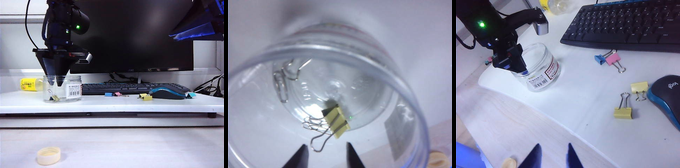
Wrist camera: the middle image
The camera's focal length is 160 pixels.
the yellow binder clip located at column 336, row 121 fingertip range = 4.4 cm.
